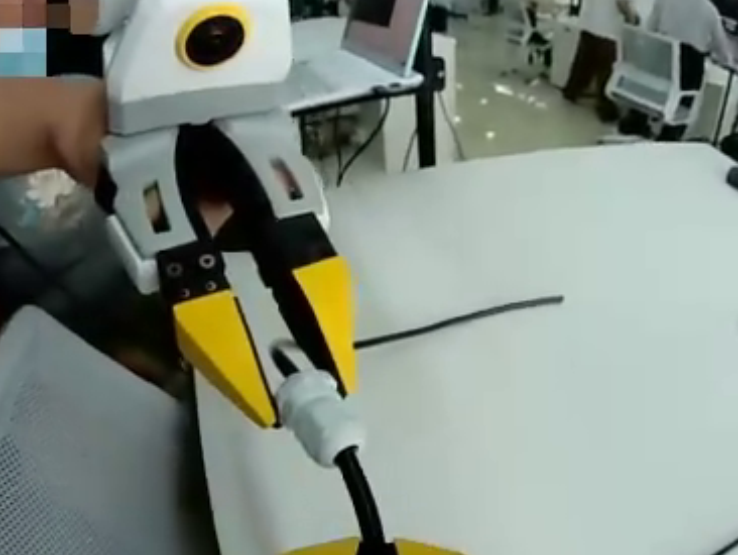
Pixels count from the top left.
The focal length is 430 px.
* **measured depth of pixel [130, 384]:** 318 millimeters
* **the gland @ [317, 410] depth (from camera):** 123 millimeters
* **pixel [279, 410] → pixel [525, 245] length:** 419 millimeters
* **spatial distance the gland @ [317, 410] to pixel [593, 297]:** 382 millimeters
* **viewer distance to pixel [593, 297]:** 409 millimeters
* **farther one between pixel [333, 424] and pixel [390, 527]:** pixel [390, 527]
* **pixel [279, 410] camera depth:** 133 millimeters
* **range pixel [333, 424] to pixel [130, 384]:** 282 millimeters
